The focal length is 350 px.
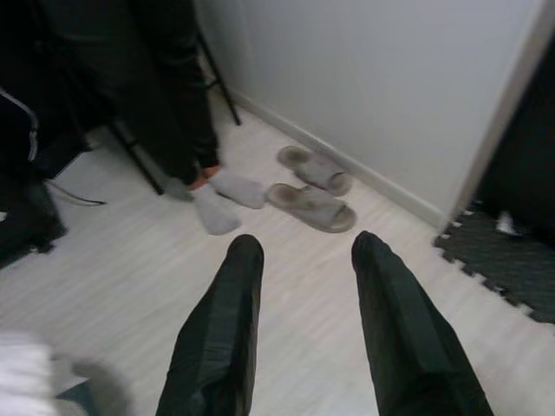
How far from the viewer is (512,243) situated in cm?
89.0

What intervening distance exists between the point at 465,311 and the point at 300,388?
42.2 cm

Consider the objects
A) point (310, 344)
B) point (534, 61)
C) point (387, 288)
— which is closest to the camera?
point (387, 288)

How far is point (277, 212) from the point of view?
1.08 metres

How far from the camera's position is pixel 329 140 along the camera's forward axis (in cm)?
110.9

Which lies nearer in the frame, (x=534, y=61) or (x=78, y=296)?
(x=534, y=61)

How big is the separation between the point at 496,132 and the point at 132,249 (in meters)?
0.99

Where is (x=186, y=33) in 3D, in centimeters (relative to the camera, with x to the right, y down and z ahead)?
(-22.4, -40.9, 83.0)

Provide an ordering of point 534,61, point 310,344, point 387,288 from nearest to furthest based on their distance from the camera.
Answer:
point 387,288
point 534,61
point 310,344

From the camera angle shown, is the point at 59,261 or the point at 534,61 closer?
the point at 534,61

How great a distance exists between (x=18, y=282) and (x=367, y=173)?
107.7 centimetres

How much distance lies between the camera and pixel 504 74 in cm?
60.2

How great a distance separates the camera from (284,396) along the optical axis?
75.9 cm

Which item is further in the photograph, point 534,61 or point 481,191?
point 481,191

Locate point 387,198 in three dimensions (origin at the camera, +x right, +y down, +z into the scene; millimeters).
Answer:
(316, -26, 1056)

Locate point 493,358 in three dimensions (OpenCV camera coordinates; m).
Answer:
(0.458, 0.327, 0.758)

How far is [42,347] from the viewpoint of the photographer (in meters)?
0.52

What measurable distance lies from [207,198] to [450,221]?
0.68 metres

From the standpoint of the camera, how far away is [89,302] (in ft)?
3.16

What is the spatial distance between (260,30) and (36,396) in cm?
98.9

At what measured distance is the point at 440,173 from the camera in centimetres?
84.1

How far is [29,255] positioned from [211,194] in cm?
60.4

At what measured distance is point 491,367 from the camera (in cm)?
74.7
